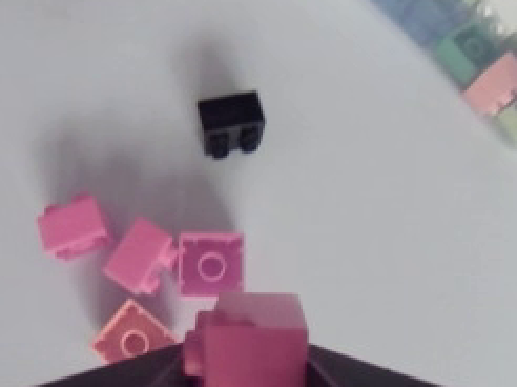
Question: Suppose the black brick at column 234, row 123 gets towed away from the loose red bricks. Which side of the black brick at column 234, row 123 is at the front, left or right?
Answer: right

Question: In a photo editor, should I drag the black brick at column 234, row 123 left or right to bring it horizontally closer to the loose red bricks?
Answer: left

